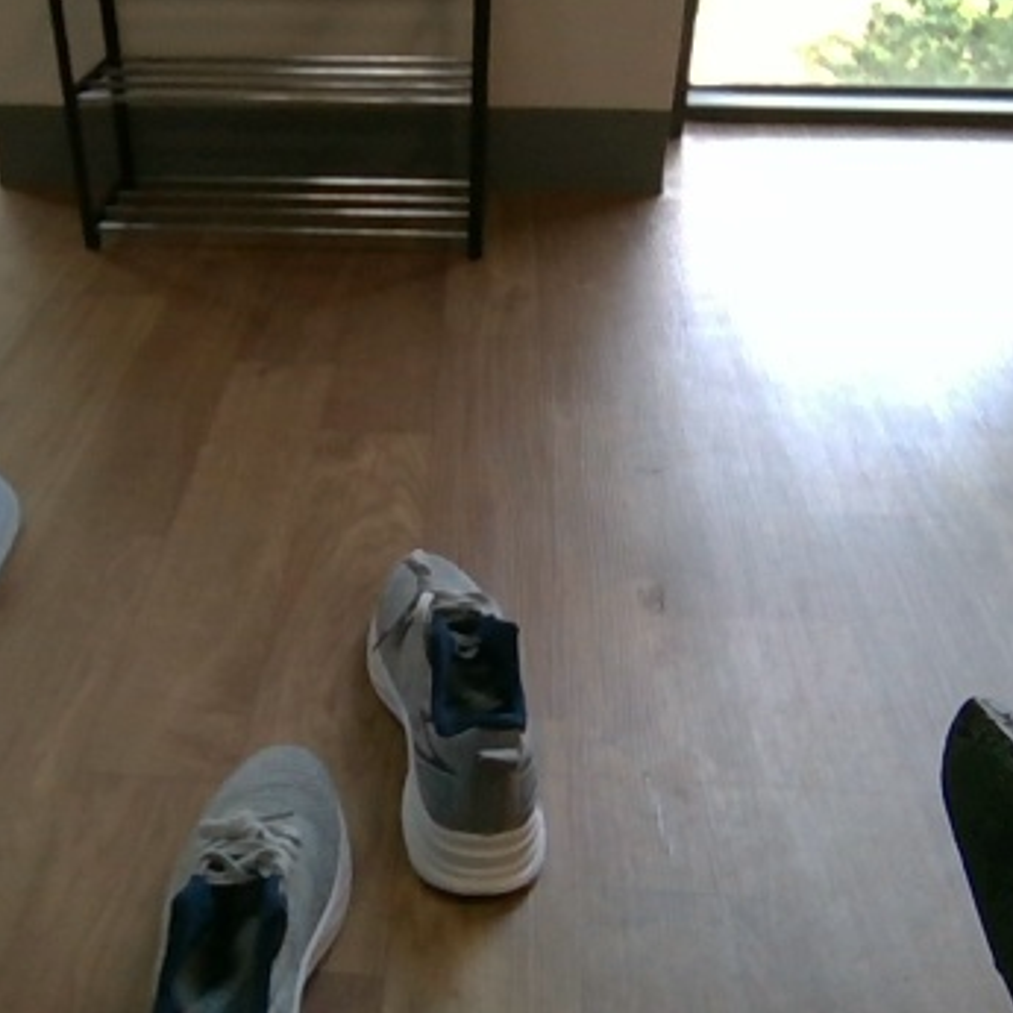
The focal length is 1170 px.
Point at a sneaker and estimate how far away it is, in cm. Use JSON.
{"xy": [438, 644], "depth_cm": 66.7}
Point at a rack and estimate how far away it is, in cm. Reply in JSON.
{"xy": [133, 189], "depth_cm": 164.4}
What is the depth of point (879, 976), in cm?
63.9
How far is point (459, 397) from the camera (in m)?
1.153
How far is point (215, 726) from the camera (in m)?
0.790
